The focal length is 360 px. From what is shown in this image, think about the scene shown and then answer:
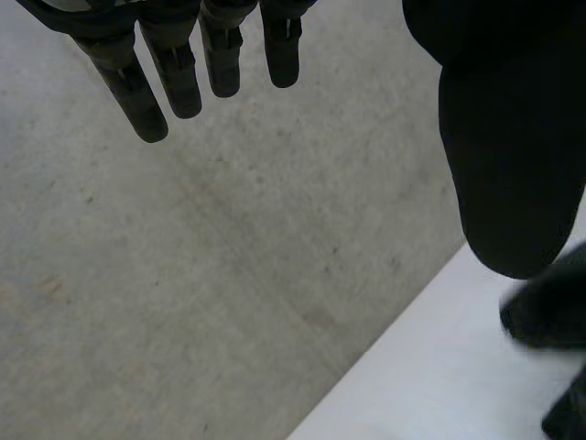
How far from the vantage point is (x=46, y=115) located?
0.581 m

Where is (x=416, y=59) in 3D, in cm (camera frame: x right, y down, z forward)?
(28.0, -37.6, 81.8)

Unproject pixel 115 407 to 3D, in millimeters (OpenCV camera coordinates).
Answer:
(-257, 266, 514)

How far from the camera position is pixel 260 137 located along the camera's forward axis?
67.2 centimetres

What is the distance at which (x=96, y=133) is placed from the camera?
0.596 metres

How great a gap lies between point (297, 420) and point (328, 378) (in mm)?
82

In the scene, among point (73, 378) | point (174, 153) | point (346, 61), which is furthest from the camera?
point (346, 61)

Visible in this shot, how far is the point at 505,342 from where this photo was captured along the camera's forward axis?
380 mm

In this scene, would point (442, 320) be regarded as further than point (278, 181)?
No

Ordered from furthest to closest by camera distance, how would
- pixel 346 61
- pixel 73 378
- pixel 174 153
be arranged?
pixel 346 61
pixel 174 153
pixel 73 378

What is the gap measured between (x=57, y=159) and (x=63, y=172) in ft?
0.079

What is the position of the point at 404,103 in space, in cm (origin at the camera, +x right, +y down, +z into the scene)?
(24.0, -26.1, 77.9)

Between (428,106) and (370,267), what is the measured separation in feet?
1.300

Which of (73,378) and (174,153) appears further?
(174,153)

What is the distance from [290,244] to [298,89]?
31.5cm

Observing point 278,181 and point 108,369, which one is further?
point 278,181

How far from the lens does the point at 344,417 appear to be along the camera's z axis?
48.7 cm

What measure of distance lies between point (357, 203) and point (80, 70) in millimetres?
545

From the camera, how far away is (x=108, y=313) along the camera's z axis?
0.540 m

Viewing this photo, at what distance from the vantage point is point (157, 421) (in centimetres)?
52.3

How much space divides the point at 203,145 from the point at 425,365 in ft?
1.619

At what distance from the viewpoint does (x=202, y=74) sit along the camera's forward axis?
66.7cm

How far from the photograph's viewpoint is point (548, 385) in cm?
29.9
